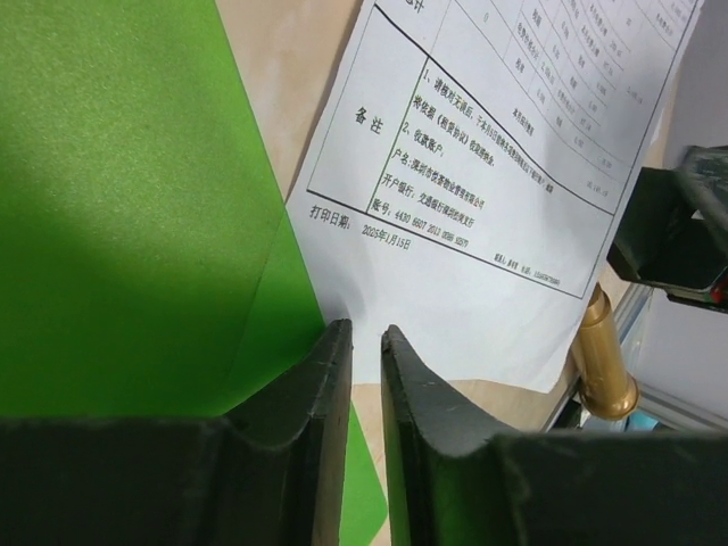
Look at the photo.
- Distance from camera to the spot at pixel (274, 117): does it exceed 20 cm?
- No.
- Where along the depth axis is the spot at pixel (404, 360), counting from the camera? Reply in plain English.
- The camera is separated from the spot at pixel (404, 360) by 11.0 cm.
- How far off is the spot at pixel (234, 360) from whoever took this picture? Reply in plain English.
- The spot at pixel (234, 360) is at a depth of 12.3 cm.
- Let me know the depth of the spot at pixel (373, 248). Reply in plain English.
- From where the picture was taken, the spot at pixel (373, 248) is about 15.1 cm away.
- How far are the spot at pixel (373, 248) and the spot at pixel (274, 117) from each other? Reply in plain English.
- Straight-line distance, the spot at pixel (373, 248) to the spot at pixel (274, 117): 5.6 cm.
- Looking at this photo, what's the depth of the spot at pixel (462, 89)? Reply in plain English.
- The distance from the camera to the spot at pixel (462, 89) is 15.6 cm.
